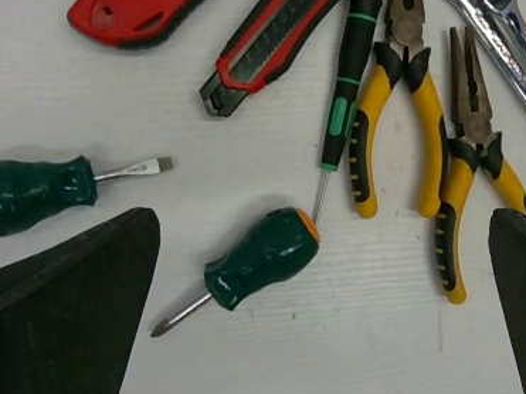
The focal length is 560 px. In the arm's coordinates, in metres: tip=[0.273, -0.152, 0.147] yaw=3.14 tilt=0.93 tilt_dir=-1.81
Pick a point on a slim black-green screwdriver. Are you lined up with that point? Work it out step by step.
Slim black-green screwdriver: at (363, 3)
Going straight down, the gripper lands at: (252, 193)
Offset right in the picture ≈ 0.059 m
Offset up in the picture ≈ 0.101 m
Picture right, in the arm's axes = (cos(yaw), sin(yaw)) = (cos(3.14), sin(3.14)) = (-1.000, 0.002)
Picture up, in the arm's axes = (-sin(yaw), cos(yaw)) = (-0.002, -1.000)
Move = offset right × picture right + offset up × picture up = 0.059 × (-1.000, 0.002) + 0.101 × (-0.002, -1.000) = (-0.059, -0.101) m
New position = tip + move = (0.273, -0.152) + (-0.059, -0.101) = (0.214, -0.253) m
Length of the move = √((-0.059)² + (-0.101)²) = 0.117 m
Lined up (within 0.02 m)? 0.117 ≥ 0.02, so no
